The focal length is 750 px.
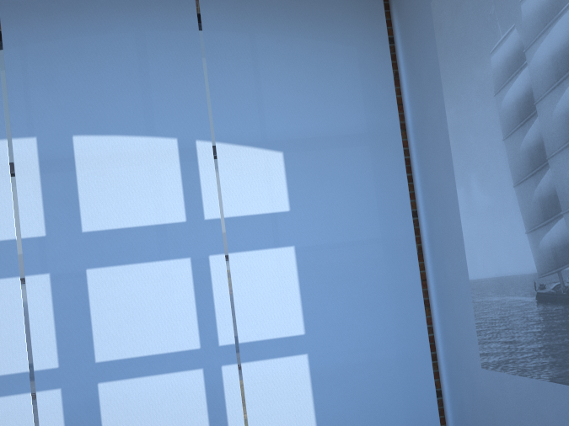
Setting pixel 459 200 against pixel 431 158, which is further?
pixel 431 158

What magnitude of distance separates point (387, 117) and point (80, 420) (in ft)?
9.78

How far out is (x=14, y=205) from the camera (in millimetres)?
5540

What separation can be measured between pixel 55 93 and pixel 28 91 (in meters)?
0.17

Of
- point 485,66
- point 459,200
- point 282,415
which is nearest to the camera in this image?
point 485,66

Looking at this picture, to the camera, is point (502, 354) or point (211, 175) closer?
point (502, 354)

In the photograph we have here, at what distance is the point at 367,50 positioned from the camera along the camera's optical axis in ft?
18.0

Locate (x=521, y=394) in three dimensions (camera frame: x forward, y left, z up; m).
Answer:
(4.06, -1.31, -1.01)

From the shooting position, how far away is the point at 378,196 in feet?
17.6

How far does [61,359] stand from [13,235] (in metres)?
0.87

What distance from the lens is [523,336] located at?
3977 millimetres

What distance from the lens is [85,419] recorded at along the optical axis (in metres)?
4.89

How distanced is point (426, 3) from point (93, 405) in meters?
3.42

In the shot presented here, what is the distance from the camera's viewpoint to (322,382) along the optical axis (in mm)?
5141

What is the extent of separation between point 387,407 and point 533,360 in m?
1.54

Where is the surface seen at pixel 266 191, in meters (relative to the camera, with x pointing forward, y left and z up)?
(5.26, 0.12, 0.15)

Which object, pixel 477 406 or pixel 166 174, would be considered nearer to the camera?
pixel 477 406

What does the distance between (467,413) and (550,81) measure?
2413 mm

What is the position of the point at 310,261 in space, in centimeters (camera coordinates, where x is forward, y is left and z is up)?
(524, -18, -34)

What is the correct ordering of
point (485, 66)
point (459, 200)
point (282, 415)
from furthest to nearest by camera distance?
point (282, 415), point (459, 200), point (485, 66)

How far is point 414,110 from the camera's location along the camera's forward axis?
5.34 m

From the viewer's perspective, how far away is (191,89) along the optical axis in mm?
5274

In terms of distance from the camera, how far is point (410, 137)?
5.48 metres
